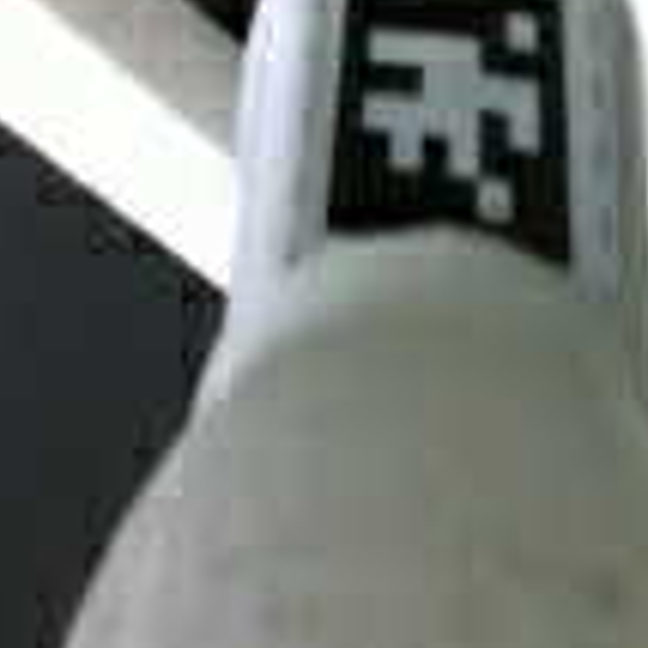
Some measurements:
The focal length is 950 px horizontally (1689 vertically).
How far away does the spot at pixel (130, 136) sit from the point where this was shot? I need it in centimetres. Number only.
20.6
Which is further off, the spot at pixel (105, 33) or the spot at pixel (148, 257)?
spot at pixel (148, 257)
dist the spot at pixel (160, 330) to the spot at pixel (202, 202)? I need it in centimetres. Number only.
5.8
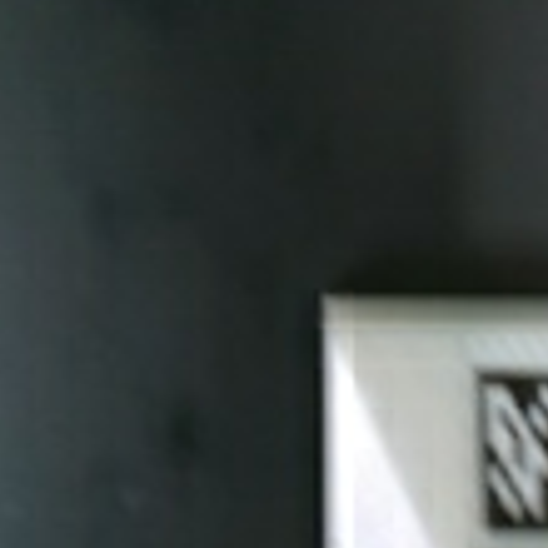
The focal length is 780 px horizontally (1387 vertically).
How far away does the spot at pixel (221, 137) sit from the point where this was shot? I need it in centimetres. Number only.
17.4
dist the spot at pixel (151, 17) to the spot at pixel (386, 256)? I need it in centimetres. Number only.
5.9
